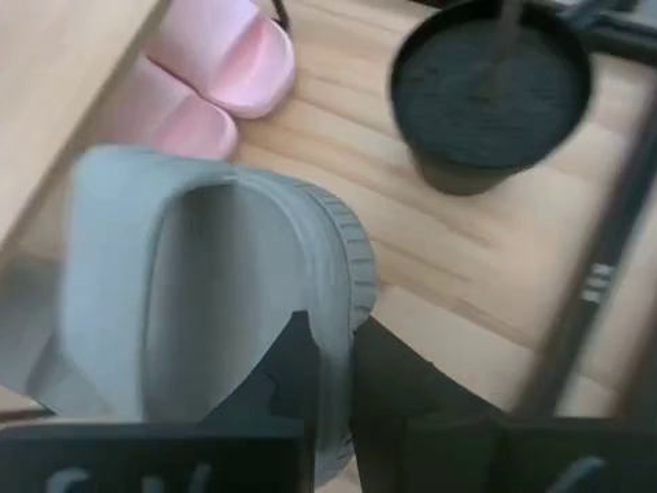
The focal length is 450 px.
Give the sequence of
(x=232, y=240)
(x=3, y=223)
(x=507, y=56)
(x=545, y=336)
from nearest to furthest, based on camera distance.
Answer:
(x=232, y=240) < (x=3, y=223) < (x=507, y=56) < (x=545, y=336)

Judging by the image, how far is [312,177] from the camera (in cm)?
38.8

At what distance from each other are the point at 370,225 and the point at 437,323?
94 mm

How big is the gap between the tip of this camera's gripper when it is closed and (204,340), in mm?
50

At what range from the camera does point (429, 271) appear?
35.7cm

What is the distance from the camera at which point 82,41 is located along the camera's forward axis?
0.271 meters

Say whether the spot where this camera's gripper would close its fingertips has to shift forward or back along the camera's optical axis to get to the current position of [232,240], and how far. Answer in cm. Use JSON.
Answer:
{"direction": "forward", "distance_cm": 2.2}

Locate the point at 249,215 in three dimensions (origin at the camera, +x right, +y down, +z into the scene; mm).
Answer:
(-23, -9, 127)

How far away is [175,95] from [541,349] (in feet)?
1.164

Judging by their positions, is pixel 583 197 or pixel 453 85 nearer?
pixel 453 85

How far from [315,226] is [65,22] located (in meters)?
0.282

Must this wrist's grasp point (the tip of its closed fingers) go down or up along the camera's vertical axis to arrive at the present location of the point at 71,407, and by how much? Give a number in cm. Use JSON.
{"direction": "down", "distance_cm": 11.5}

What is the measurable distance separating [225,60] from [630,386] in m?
0.397

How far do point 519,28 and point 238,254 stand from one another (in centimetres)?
27.3

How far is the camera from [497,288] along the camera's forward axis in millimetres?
348

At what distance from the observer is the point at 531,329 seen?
0.338 meters

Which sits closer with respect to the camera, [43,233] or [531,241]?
[531,241]

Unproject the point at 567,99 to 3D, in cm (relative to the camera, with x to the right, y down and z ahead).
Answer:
(14.6, -9.1, 28.7)

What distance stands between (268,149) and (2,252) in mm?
226

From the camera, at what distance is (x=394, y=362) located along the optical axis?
0.078 metres

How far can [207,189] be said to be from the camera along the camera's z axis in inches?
5.31

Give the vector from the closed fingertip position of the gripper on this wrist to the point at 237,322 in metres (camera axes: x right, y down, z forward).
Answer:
(-0.028, 0.004, 0.022)

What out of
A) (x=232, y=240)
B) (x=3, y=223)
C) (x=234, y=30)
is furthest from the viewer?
(x=234, y=30)

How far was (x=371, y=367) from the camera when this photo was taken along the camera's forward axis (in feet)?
0.254

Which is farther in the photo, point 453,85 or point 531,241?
point 531,241

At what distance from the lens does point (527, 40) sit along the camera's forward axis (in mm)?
301

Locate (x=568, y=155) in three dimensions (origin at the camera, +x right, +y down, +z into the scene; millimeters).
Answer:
(189, -72, 368)
